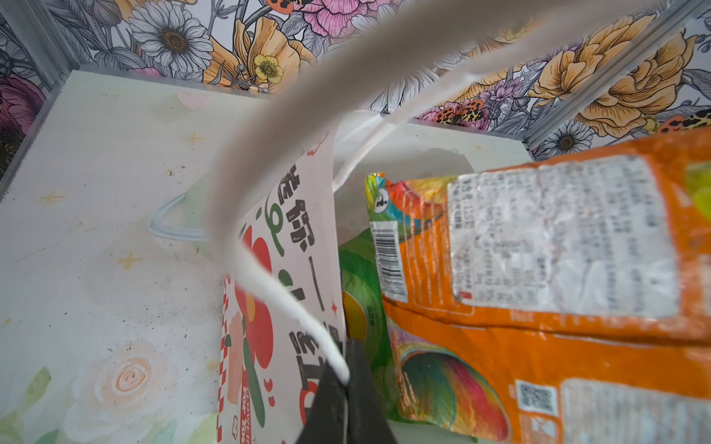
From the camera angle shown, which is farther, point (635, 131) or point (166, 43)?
point (635, 131)

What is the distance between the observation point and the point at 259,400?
14.2 centimetres

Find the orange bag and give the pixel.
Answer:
[538,269]

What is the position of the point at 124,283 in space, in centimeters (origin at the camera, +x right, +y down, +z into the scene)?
(-28.2, 8.4, 31.8)

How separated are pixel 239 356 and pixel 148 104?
0.477 metres

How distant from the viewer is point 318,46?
20.04 inches

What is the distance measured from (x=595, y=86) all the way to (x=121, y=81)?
1.114 m

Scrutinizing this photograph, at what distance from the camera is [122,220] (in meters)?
0.351

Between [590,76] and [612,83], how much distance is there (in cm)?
5.2

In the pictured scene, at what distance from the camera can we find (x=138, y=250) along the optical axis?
34.0 cm

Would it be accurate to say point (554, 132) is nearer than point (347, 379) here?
No

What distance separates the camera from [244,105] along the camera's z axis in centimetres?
51.7

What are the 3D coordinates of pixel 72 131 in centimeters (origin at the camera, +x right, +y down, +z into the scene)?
(-42.7, -12.0, 38.8)

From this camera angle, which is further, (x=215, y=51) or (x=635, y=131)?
(x=635, y=131)

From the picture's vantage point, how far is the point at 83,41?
44.5 cm

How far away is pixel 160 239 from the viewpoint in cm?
35.4

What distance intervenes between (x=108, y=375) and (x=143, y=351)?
0.034m

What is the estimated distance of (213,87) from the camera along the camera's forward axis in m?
0.533
